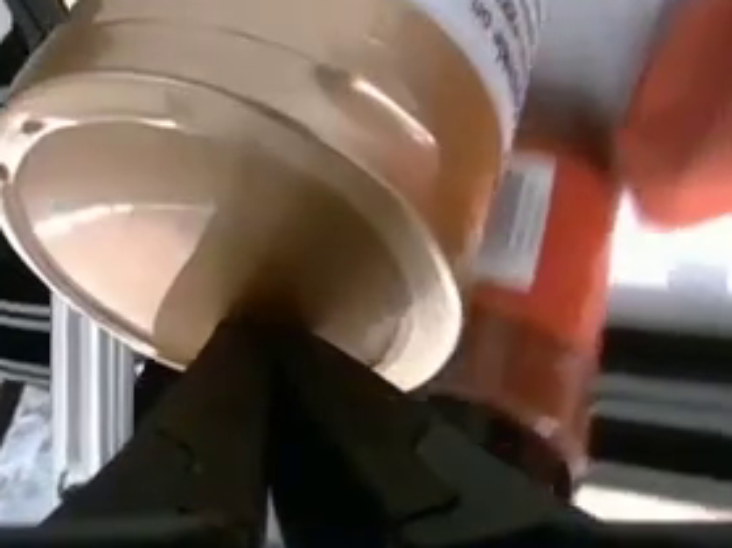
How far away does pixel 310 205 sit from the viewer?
3.51 inches

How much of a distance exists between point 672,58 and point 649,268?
8.0 cm

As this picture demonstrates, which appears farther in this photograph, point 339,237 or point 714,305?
point 714,305

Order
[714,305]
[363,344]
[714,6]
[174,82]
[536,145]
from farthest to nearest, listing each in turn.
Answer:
[714,305] > [536,145] > [714,6] > [363,344] > [174,82]

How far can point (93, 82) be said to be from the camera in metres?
0.08

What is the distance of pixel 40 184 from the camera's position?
0.10 meters

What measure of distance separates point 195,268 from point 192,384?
0.02 meters

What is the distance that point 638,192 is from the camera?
175mm

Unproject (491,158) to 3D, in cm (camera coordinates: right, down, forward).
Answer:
(1.4, -1.4, 10.4)

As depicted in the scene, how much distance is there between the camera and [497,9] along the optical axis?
0.350 feet

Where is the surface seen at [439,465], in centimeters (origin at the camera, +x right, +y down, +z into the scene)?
(0.5, 1.5, 7.0)

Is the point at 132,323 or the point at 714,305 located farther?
the point at 714,305

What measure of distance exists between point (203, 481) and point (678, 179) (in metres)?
0.12

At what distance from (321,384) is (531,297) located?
0.10 m

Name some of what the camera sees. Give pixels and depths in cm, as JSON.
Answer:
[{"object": "tan-topped spice jar", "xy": [389, 19], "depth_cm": 9.2}]

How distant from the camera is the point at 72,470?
11.56 inches

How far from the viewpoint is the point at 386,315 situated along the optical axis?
100mm

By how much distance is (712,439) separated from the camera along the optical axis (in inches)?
10.71
